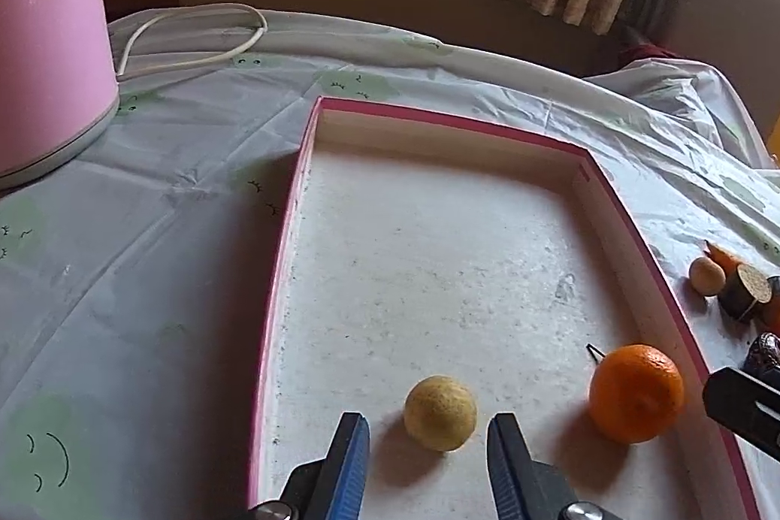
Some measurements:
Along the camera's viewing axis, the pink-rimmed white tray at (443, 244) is 9.5 inches out.
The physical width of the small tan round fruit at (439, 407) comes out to 1.0 inches.
